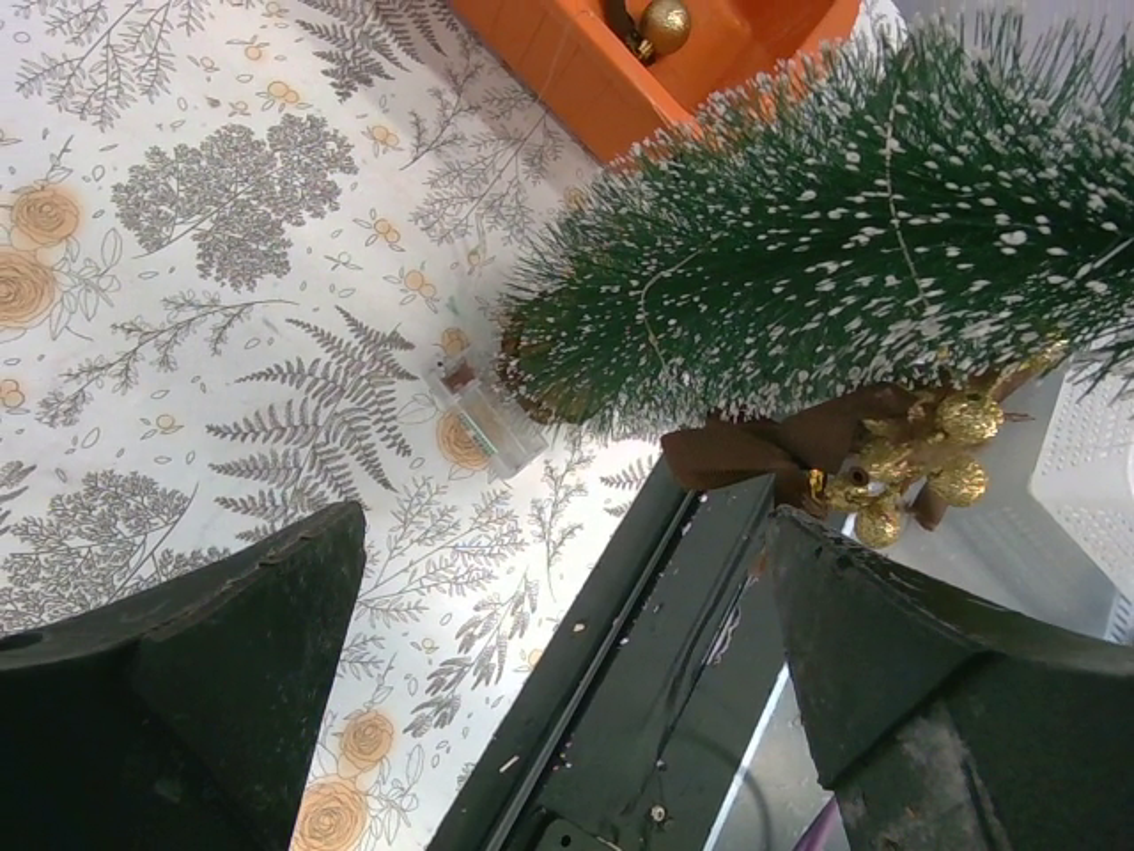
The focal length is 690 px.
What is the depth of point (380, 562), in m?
0.380
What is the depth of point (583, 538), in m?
0.438
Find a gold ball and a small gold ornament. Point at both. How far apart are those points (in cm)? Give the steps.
Gold ball: pixel (667, 36), depth ~ 49.9 cm
Small gold ornament: pixel (970, 417), depth ~ 14.2 cm
Difference in the image plane ~ 28.5 cm
Depth difference = 49.9 - 14.2 = 35.7 cm
Total distance = sqrt(difference in the image plane**2 + depth difference**2) = sqrt(28.5**2 + 35.7**2) = 45.7 cm
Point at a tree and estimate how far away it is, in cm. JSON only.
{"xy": [899, 220], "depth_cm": 13.2}
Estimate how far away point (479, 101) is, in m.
0.455
